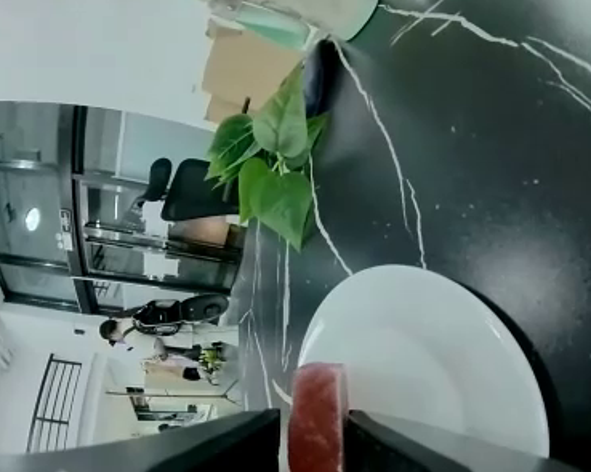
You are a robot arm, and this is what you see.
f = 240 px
### What's the depth to point column 324, row 165? Reply in plain English.
The z-distance from the camera to point column 324, row 165 is 0.7 ft.

### Point column 239, row 253 vs point column 462, row 136, which is nearer the lens? Reply in plain English.
Between point column 239, row 253 and point column 462, row 136, the one that comes first in depth is point column 462, row 136.

### Point column 168, row 365 is how far from the camera? Reply in plain English.
The estimated depth of point column 168, row 365 from the camera is 13.2 ft.

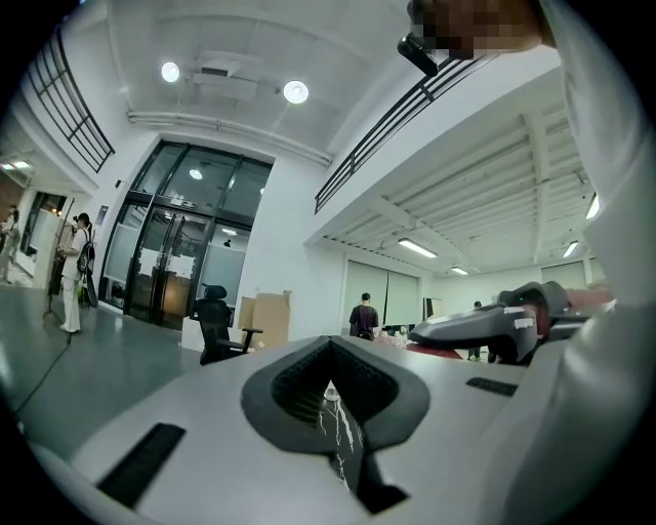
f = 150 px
### What's the depth to point column 456, row 183? Reply in plain English.
The z-distance from the camera to point column 456, row 183 is 4.8 ft.

### Point column 305, row 215 vs point column 373, row 219, which is nearer the lens? Reply in plain English.
Between point column 305, row 215 and point column 373, row 219, the one that comes first in depth is point column 373, row 219.

### Point column 315, row 239 is how far from the camera? Reply in plain English.
The estimated depth of point column 315, row 239 from the camera is 10.6 ft.

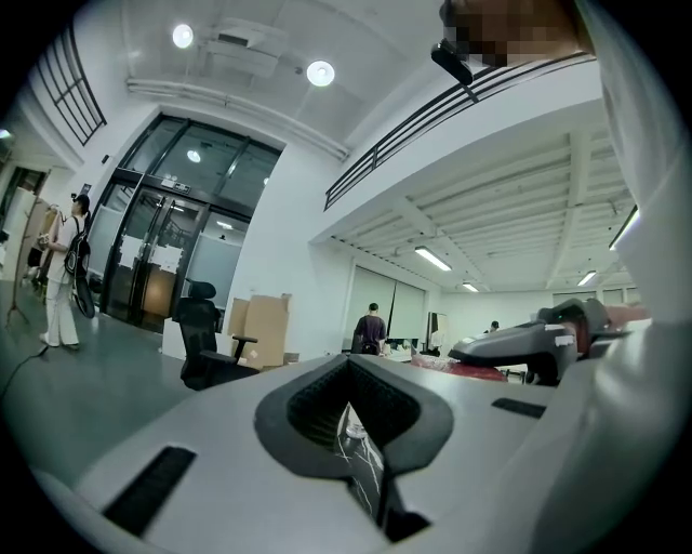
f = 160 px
### What's the depth to point column 351, row 267? Reply in plain English.
The z-distance from the camera to point column 351, row 267 is 12.5 ft.

### Point column 307, row 167 vs point column 258, row 220, which is nearer the lens? Reply in plain English.
Between point column 307, row 167 and point column 258, row 220, the one that comes first in depth is point column 258, row 220.

### Point column 492, row 239 is how far from the camera? Reply in plain English.
The estimated depth of point column 492, row 239 from the camera is 7.1 ft.

